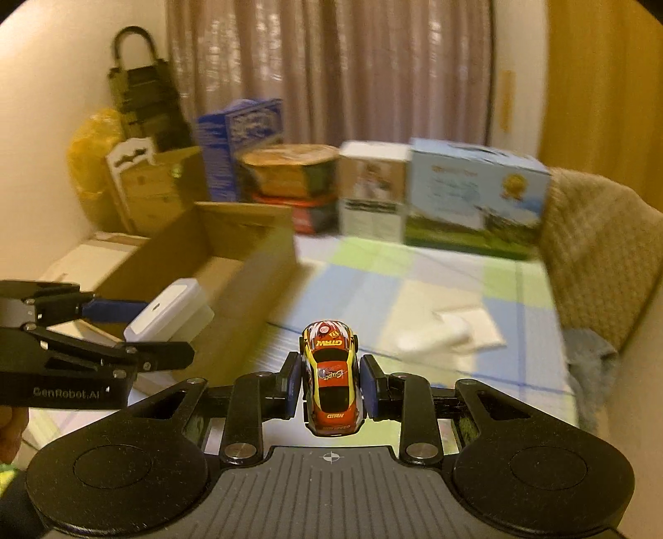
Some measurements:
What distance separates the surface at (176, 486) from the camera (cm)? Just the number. 4.3
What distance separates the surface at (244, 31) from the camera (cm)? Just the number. 122.3
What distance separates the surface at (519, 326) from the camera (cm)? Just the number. 43.4
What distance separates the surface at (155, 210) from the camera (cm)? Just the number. 123.0
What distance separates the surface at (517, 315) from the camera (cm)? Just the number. 45.3
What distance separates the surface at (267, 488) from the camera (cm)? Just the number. 4.7
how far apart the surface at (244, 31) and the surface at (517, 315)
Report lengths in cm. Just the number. 181.5
